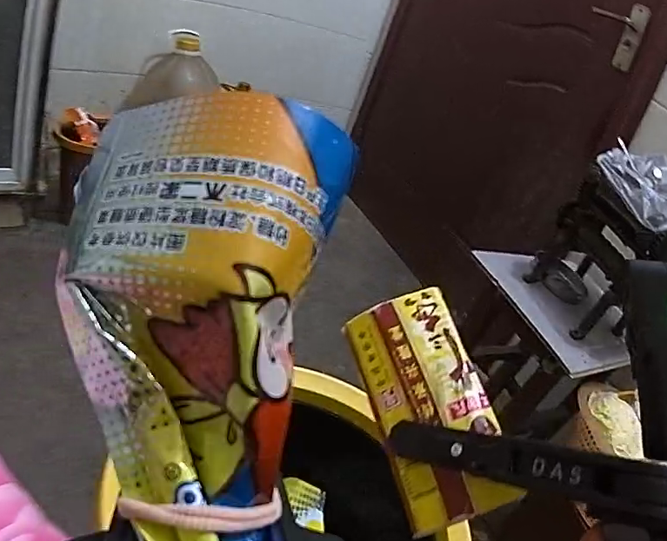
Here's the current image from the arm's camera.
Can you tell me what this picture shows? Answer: A colorful cartoon-printed package tied with a band and a yellow box by a black gripper arm are seen above a yellow-rimmed bin in a room with a dark red door.
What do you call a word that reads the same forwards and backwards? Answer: A palindrome
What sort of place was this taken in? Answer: It was taken indoors, in a room with a grey floor and pale walls.
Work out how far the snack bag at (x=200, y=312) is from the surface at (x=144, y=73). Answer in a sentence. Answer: The direct distance between the snack bag at (x=200, y=312) and the surface at (x=144, y=73) works out to 5.9 feet.
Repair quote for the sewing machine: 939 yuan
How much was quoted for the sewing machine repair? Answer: The repair was quoted at 939 yuan.
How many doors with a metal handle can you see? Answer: There is one door with a metal handle.
